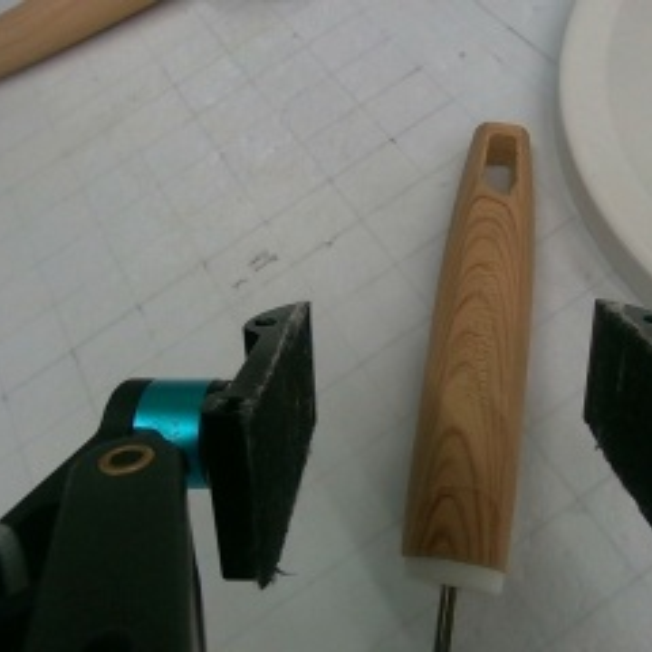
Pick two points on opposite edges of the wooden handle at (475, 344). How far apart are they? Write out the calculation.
Actual span ≈ 2.1 cm
Edge pixels: (430, 339), (524, 351)
Span in pixels = √((524 - 430)² + (351 - 339)²) = 95 px
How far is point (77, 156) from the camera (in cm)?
21.4
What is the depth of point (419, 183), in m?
0.178
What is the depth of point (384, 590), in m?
0.135
